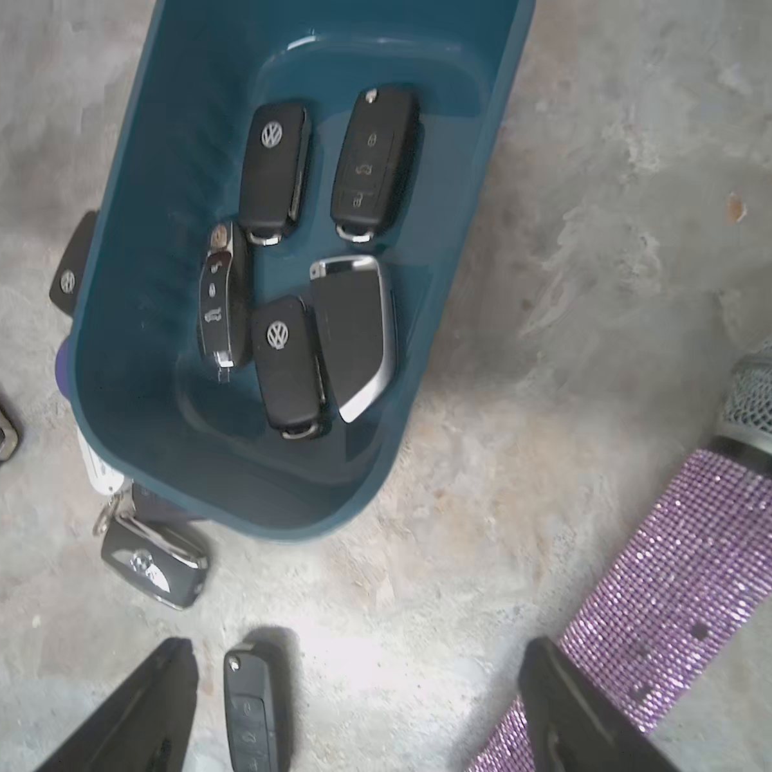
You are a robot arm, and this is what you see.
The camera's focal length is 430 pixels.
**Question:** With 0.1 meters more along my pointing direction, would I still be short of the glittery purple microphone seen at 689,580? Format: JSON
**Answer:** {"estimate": false}

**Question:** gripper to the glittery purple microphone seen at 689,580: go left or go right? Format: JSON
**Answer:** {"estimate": "right"}

